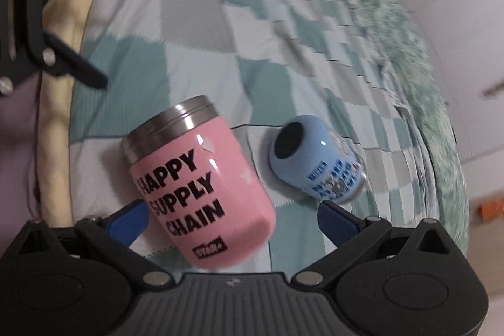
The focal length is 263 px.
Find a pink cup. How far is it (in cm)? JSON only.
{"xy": [202, 188], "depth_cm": 15.8}
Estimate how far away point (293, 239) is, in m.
0.29
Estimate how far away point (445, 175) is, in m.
0.69
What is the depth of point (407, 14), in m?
0.95
